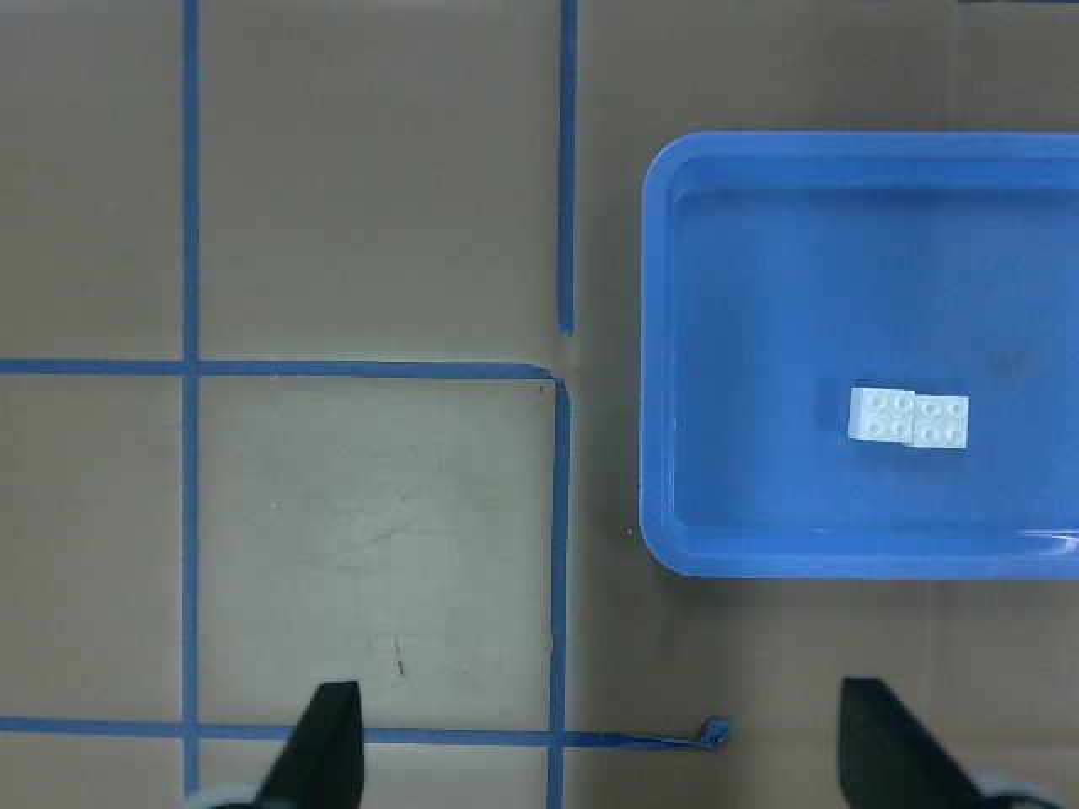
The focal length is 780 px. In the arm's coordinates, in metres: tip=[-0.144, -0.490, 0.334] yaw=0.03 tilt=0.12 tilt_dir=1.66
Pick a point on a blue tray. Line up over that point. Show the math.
Blue tray: pixel (818, 265)
Where the gripper would land: (572, 497)
Offset right in the image ≈ 0.159 m
Offset up in the image ≈ 0.145 m
Image right, in the arm's axes = (cos(yaw), sin(yaw)) = (cos(0.03), sin(0.03)) = (1.000, 0.030)
Image up, in the arm's axes = (-sin(yaw), cos(yaw)) = (-0.030, 1.000)
Move = offset right × image right + offset up × image up = 0.159 × (1.000, 0.030) + 0.145 × (-0.030, 1.000) = (0.155, 0.150) m
New position = tip + move = (-0.144, -0.490) + (0.155, 0.150) = (0.011, -0.340) m
Length of the move = √(0.155² + 0.150²) = 0.216 m
Lined up before moving (within 0.02 m)? 0.216 ≥ 0.02, so no
